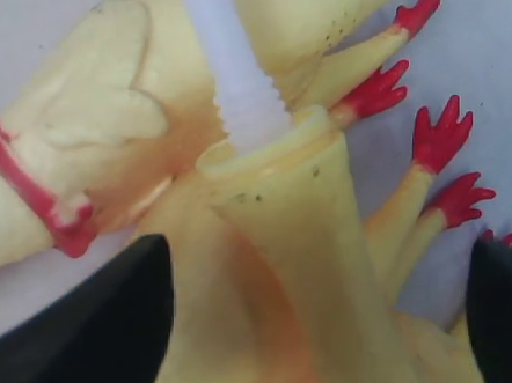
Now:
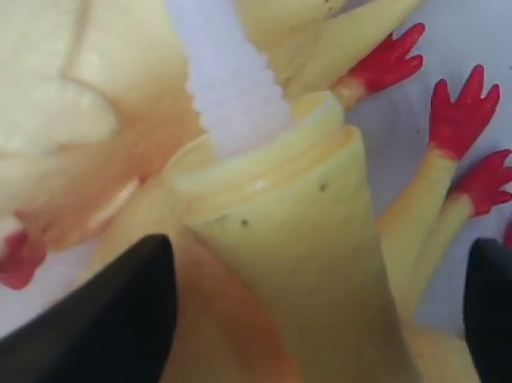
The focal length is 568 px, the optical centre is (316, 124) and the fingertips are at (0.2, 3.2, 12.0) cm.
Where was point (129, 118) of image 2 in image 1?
[176, 121]
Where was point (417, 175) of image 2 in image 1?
[399, 188]
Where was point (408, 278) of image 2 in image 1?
[388, 276]
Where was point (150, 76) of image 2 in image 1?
[193, 90]
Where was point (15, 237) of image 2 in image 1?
[85, 209]
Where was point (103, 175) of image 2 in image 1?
[149, 168]
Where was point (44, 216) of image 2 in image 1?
[102, 199]
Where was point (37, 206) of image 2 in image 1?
[100, 189]
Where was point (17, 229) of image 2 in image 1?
[87, 203]
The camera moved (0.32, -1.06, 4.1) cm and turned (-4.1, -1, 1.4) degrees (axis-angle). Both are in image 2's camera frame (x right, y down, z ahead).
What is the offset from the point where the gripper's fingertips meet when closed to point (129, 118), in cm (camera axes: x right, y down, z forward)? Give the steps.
In image 1: (176, 121)
Lens distortion: small
Without the rotation = (176, 121) rotated by (4.1, 1, -1.4) degrees = (186, 84)
Disparity in x = 186 − 129 = 57 px
Pixels from centre = 186 − 316 = -130 px
Depth = (focal length × move right − pixels from centre × move ahead) / disparity = (568 × 0.32 − (-130) × 4.1) / 57 = (181.76 − (-533)) / 57 = 714.76 / 57 = 12.5 cm
Right of the camera = (x − centre x) × depth / focal length = (129 − 316) × 12.5 / 568 = -4.1 cm
Down from the camera = (y − centre y) × depth / focal length = (118 − 124) × 12.5 / 568 = -0.1 cm
Offset = (right, down, depth) − fingertips = (-4.1, -0.1, 12.5) − (0.2, 3.2, 12.0) = (-4.3, -3.3, 0.5) cm
Is that point where the fingertips would close? no
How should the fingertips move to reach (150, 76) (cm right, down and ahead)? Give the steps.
In image 1: (193, 90)
Lens distortion: small
Without the rotation = (193, 90) rotated by (4.1, 1, -1.4) degrees = (201, 52)
Disparity in x = 201 − 150 = 51 px
Pixels from centre = 201 − 316 = -115 px
Depth = (focal length × move right − pixels from centre × move ahead) / disparity = (568 × 0.32 − (-115) × 4.1) / 51 = (181.76 − (-471.5)) / 51 = 653.26 / 51 = 12.8 cm
Right of the camera = (x − centre x) × depth / focal length = (150 − 316) × 12.8 / 568 = -3.7 cm
Down from the camera = (y − centre y) × depth / focal length = (76 − 124) × 12.8 / 568 = -1.1 cm
Offset = (right, down, depth) − fingertips = (-3.7, -1.1, 12.8) − (0.2, 3.2, 12.0) = (-3.9, -4.3, 0.8) cm
Is that point where the fingertips would close? no
